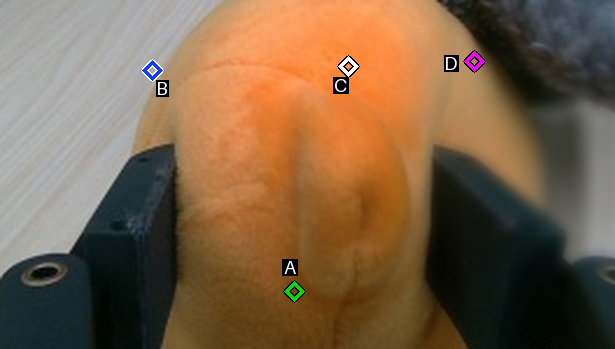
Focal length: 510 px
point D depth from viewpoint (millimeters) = 133
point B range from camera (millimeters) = 300
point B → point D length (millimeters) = 219
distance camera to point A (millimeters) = 81
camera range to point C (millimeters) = 86
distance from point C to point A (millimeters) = 38
